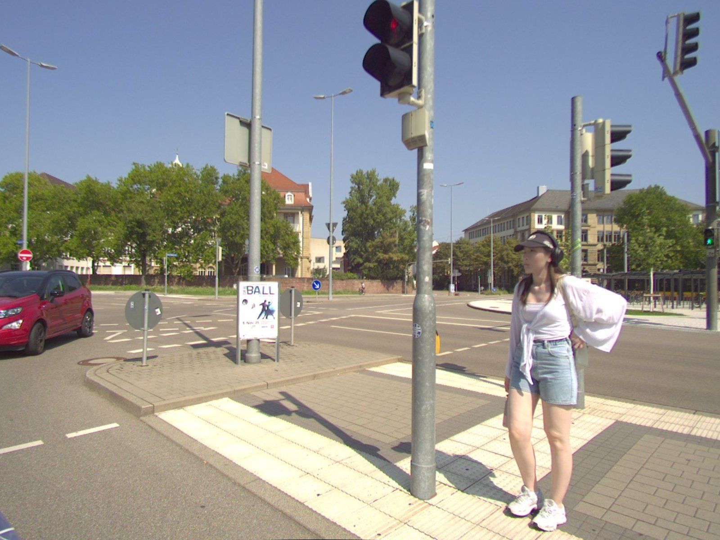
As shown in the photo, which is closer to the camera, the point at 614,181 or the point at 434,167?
the point at 434,167

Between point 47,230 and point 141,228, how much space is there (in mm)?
25784

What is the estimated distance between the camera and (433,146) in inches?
120

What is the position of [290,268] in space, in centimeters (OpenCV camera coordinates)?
(-1081, -21, 6878)

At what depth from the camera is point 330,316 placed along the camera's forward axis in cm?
1735

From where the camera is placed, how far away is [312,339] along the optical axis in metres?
11.0

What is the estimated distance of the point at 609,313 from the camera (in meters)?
2.62

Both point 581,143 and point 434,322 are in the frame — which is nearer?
point 581,143

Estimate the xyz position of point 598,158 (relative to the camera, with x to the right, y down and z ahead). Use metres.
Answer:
(2.80, -1.28, 5.55)

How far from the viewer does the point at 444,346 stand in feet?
32.7

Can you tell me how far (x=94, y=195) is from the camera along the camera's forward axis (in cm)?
6290

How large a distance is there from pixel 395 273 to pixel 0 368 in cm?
7034

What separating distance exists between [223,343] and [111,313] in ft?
36.0

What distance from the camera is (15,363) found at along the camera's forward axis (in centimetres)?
750

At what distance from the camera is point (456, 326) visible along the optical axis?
13.8 meters

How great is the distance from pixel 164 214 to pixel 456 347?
60696mm

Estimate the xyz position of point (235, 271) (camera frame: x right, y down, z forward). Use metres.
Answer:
(-19.59, 0.28, 69.20)

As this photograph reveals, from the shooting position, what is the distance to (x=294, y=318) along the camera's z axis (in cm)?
881

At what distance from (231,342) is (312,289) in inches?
615

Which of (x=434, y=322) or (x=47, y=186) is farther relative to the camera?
(x=47, y=186)

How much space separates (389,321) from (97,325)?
29.3 ft

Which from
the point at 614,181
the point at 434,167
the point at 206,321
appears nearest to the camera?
the point at 434,167

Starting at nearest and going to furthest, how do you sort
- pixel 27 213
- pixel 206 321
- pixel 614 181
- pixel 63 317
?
pixel 614 181 → pixel 63 317 → pixel 206 321 → pixel 27 213
